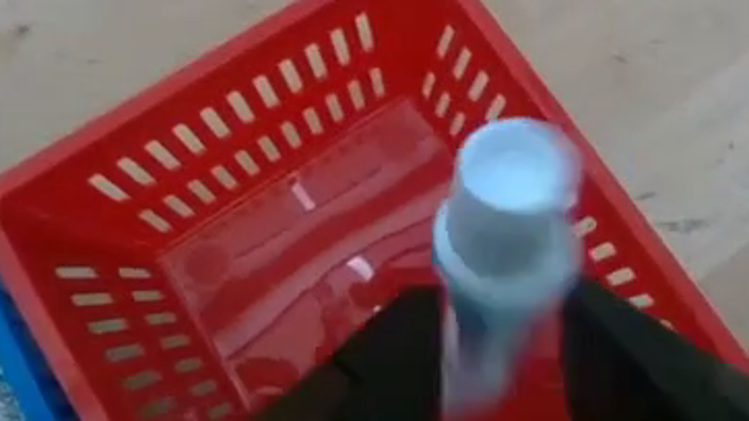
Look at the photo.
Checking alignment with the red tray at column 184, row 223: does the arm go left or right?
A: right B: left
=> B
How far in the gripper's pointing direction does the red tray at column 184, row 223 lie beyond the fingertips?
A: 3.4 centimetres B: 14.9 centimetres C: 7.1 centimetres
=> C
